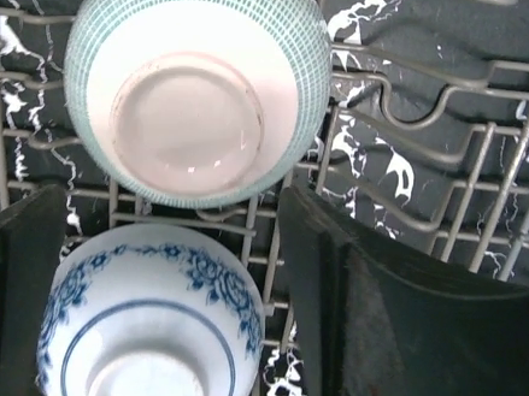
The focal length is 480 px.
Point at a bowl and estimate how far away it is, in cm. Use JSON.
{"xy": [195, 63], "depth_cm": 14.5}
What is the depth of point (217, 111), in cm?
14.8
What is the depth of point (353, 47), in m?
0.203
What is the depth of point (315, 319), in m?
0.114
